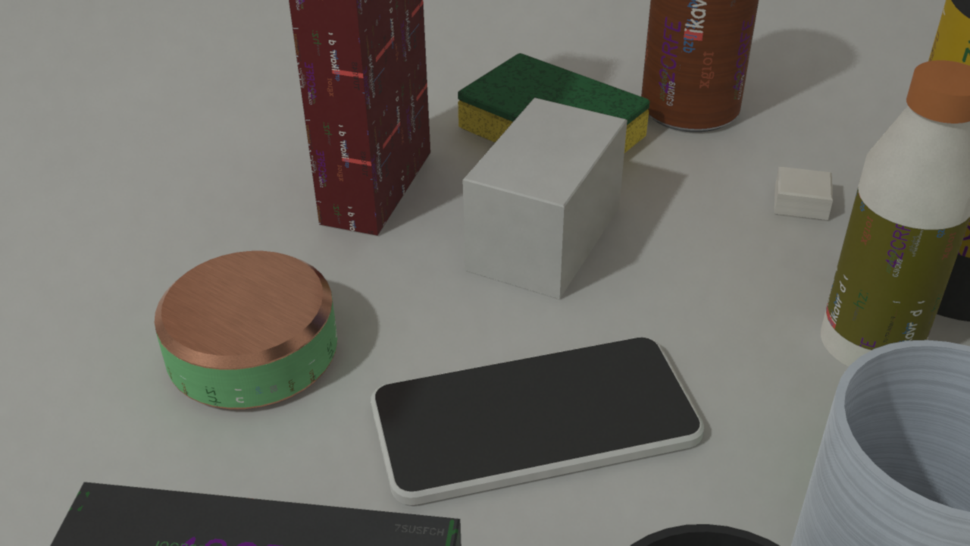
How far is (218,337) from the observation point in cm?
49.0

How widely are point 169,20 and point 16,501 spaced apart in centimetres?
46.5

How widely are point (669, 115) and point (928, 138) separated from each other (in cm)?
25.1

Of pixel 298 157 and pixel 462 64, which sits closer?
pixel 298 157

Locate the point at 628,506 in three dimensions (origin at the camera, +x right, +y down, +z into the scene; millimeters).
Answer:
(62, 101, 457)

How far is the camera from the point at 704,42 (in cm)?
64.3

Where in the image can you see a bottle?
(905, 220)

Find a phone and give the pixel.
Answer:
[531, 419]

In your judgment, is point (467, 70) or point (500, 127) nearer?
point (500, 127)

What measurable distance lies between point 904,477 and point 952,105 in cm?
15.2

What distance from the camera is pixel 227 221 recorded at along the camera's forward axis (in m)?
0.618

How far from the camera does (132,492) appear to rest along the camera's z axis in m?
0.374

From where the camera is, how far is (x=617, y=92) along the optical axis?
26.57 inches

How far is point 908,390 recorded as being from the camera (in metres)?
0.384

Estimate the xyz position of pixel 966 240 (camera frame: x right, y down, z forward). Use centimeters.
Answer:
(23.6, -1.6, 51.8)

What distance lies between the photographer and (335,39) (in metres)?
0.531

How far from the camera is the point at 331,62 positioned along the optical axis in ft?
1.773

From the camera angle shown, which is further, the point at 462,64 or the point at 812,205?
the point at 462,64

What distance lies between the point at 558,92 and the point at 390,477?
1.011ft
